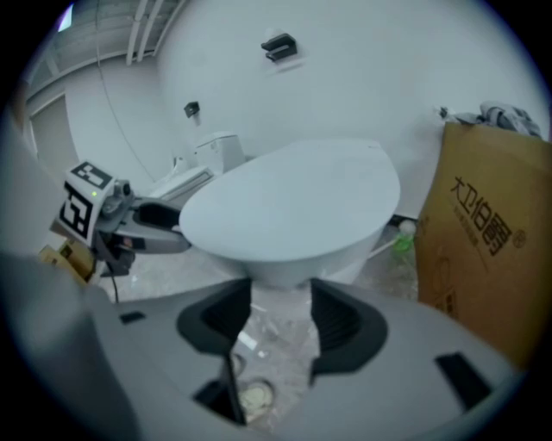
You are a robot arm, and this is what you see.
[request] What's the range from the camera to the point at 186,111? I need it in centimeters.
[reply] 99.6 cm
[request] The point at 304,138 is how far from the point at 196,136? I need it in centimeters.
[reply] 142.4 cm
[request] The point at 185,145 and the point at 253,130: which of them is farther from the lens?
[reply] The point at 185,145
